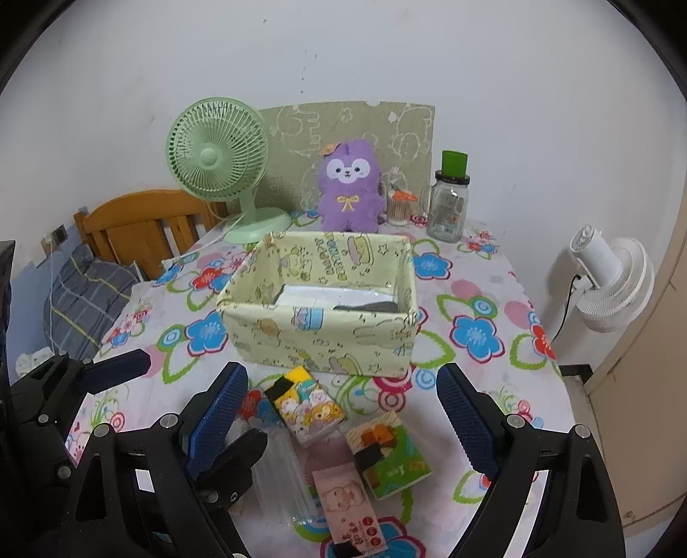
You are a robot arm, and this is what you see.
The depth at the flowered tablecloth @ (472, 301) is 372 millimeters.
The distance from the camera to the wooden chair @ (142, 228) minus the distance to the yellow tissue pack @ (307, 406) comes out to 508 millimeters.
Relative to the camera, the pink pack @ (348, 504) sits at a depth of 169 millimeters.
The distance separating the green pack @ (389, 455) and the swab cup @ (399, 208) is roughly 493 millimeters.
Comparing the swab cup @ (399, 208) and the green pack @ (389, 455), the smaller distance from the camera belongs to the green pack.
